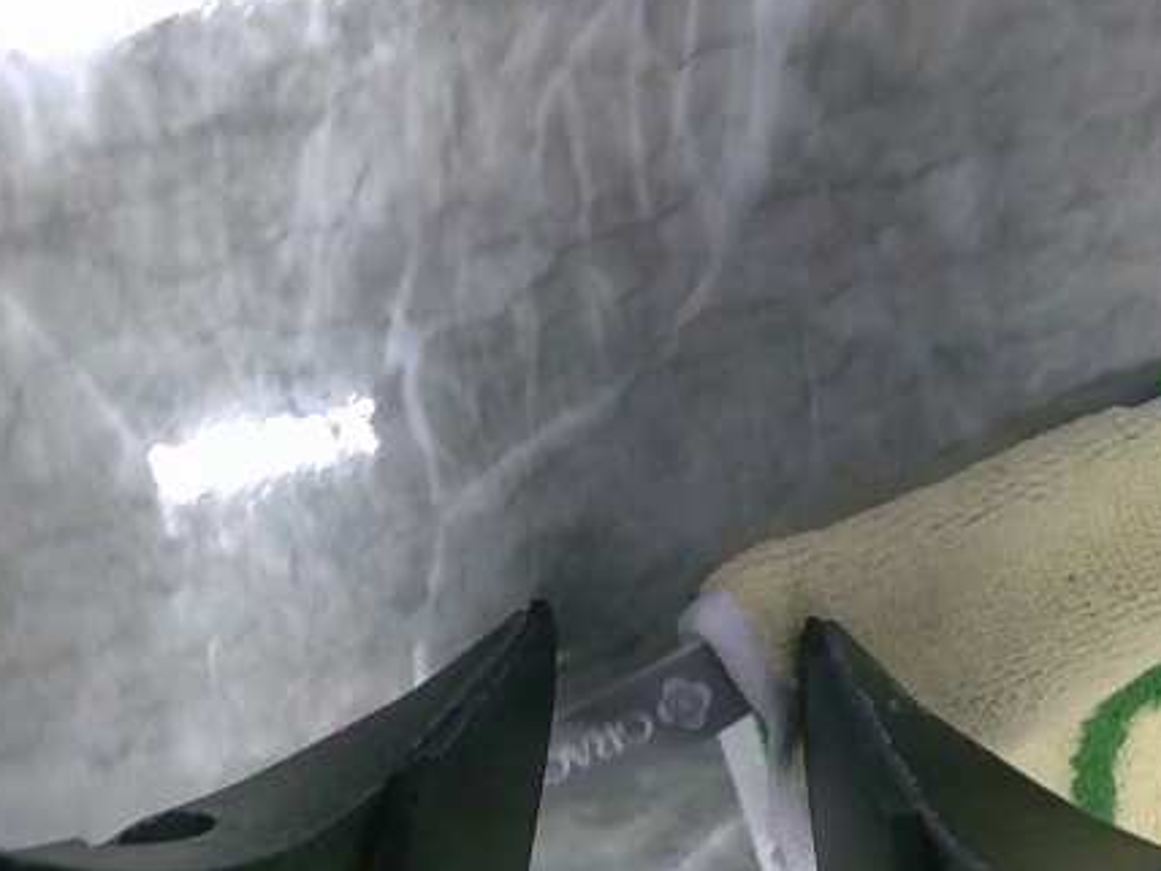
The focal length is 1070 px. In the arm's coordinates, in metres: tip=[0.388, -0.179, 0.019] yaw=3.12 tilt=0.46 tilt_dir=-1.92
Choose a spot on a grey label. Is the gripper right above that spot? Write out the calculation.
Grey label: at (682, 701)
Going straight down, the gripper lands at: (672, 622)
Offset right in the image ~ 0.001 m
Offset up in the image ~ -0.013 m
Image right, in the arm's axes = (cos(yaw), sin(yaw)) = (cos(3.12), sin(3.12)) = (-1.000, 0.022)
Image up, in the arm's axes = (-sin(yaw), cos(yaw)) = (-0.022, -1.000)
Move = offset right * image right + offset up * image up = 0.001 * (-1.000, 0.022) + (-0.013) * (-0.022, -1.000) = (-0.001, 0.013) m
New position = tip + move = (0.388, -0.179) + (-0.001, 0.013) = (0.387, -0.166) m
Distance to move = sqrt((-0.001)**2 + 0.013**2) = 0.013 m
Lined up (within 0.02 m)? 0.013 < 0.02, so yes
